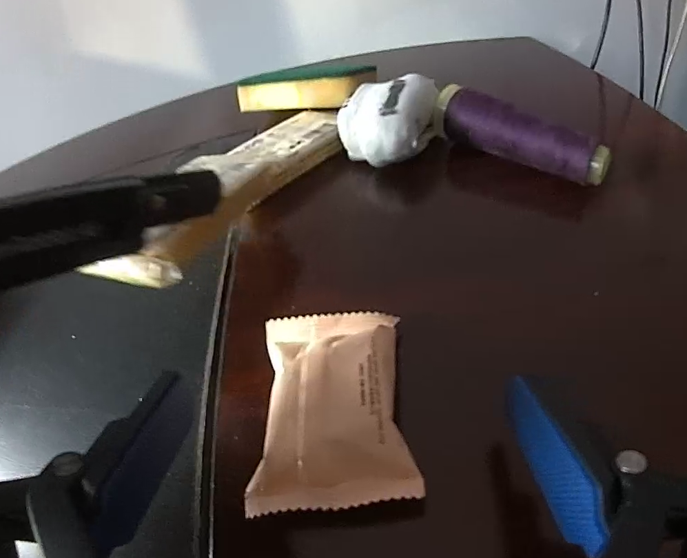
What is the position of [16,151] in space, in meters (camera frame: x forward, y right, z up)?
(0.492, -0.515, 0.193)

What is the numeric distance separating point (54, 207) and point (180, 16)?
47.0cm

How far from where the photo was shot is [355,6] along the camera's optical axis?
0.430m

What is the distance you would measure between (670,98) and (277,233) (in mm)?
722

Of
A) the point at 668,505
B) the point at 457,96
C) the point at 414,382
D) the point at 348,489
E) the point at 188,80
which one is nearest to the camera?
the point at 668,505

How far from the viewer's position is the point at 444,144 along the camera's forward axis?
0.268 metres

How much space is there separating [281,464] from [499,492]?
6.8cm

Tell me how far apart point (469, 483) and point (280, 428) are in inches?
2.44

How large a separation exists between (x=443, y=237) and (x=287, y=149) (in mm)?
119

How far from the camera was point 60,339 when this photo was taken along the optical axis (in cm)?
19.8

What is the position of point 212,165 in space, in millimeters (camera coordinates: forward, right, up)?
(221, -73, 63)

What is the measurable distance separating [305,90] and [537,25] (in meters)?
0.380

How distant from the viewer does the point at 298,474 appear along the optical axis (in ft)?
0.374

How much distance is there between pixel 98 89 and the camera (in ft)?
1.500

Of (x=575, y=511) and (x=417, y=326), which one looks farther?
(x=417, y=326)

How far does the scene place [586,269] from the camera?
17.0cm

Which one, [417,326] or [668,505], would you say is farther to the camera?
[417,326]

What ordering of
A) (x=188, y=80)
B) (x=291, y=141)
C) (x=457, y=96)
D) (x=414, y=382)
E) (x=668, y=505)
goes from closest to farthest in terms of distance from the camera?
1. (x=668, y=505)
2. (x=414, y=382)
3. (x=457, y=96)
4. (x=291, y=141)
5. (x=188, y=80)

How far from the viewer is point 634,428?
115 mm

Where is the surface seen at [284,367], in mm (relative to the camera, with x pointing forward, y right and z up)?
(144, -21, -31)

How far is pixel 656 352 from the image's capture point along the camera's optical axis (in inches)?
5.21

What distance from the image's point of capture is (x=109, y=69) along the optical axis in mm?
442
